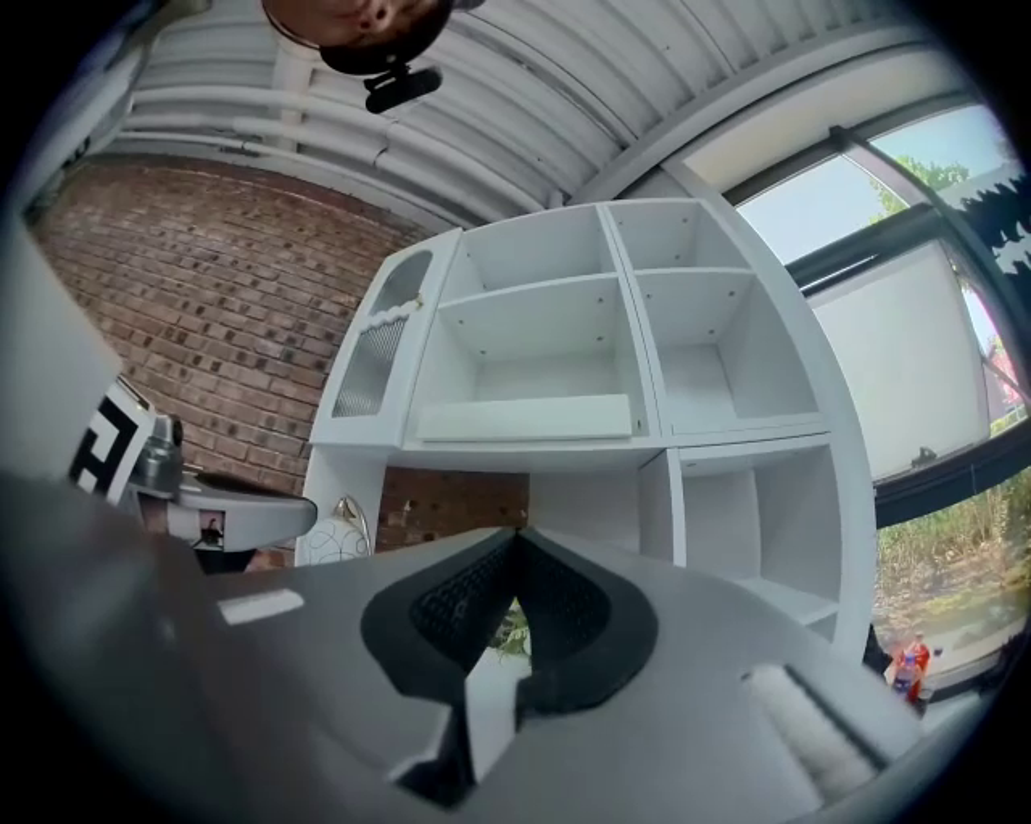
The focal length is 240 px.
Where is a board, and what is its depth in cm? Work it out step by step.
Position in the image: (524, 420)
Opposite edges: (521, 400), (524, 442)
Size in the image = √((524 - 521)² + (442 - 400)²) = 42 px
Physical size ≈ 6.0 cm
Depth = focal length · physical size / size in the image = 240 · 6.0 / 42 = 34.3 cm
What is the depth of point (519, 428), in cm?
33.5
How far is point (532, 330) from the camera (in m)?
0.563
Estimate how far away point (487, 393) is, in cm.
67.6
